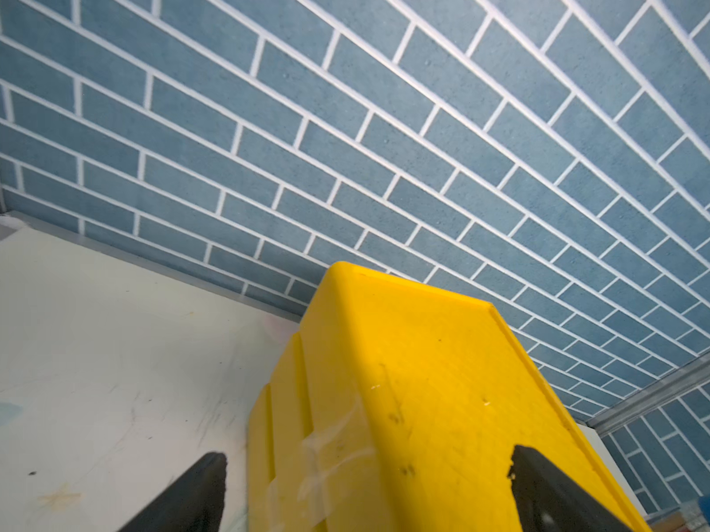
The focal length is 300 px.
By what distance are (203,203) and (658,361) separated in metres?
0.898

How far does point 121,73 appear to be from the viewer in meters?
0.332

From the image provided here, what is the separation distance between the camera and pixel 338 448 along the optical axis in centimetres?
15.7

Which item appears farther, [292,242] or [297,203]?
[292,242]

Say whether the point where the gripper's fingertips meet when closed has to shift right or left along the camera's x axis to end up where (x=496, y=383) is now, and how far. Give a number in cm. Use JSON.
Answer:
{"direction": "right", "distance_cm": 9.8}

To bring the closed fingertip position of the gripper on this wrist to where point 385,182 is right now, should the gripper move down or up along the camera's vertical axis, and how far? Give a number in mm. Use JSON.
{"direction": "up", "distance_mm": 154}

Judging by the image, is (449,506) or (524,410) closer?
(449,506)

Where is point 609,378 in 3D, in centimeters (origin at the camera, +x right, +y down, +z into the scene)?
(56.5, 23.4, 62.0)

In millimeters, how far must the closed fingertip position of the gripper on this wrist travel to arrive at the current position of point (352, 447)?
62

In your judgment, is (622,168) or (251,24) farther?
(622,168)

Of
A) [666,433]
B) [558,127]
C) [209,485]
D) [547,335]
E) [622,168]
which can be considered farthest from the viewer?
[666,433]

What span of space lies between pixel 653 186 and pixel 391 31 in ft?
1.288

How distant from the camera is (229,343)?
0.387m

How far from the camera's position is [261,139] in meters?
0.361

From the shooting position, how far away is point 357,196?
39.6 centimetres

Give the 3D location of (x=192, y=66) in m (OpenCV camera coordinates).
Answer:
(-0.165, -0.190, 0.326)

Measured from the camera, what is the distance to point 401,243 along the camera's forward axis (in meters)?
0.435

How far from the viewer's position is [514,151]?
1.196ft

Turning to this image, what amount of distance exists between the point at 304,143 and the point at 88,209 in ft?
0.989

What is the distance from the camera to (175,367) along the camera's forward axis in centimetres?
33.7

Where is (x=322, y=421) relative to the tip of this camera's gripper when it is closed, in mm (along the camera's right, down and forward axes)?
(-24, 33, 86)

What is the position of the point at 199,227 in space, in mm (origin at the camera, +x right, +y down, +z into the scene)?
(-212, -48, 423)

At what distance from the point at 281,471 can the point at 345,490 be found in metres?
0.098

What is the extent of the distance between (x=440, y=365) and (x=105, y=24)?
1.384 ft

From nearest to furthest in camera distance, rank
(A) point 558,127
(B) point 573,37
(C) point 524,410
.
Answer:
1. (C) point 524,410
2. (B) point 573,37
3. (A) point 558,127

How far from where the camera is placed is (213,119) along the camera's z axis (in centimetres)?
35.2

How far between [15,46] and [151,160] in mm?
134
